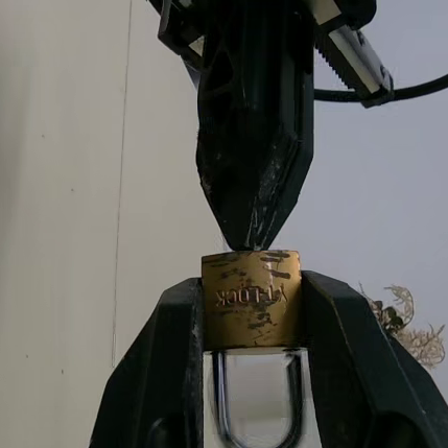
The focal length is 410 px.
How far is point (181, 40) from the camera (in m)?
0.132
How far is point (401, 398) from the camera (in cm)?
6.0
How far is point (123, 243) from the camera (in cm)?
34.1
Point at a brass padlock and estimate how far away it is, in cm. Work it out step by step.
Location: (250, 286)
Opposite edges: (250, 252), (254, 348)
Size in pixels = sqrt((254 - 250)^2 + (348 - 252)^2) = 96 px
Physical size: about 2.1 cm
Distance = focal length * physical size / size in pixels = 410 * 2.1 / 96 = 9.0 cm
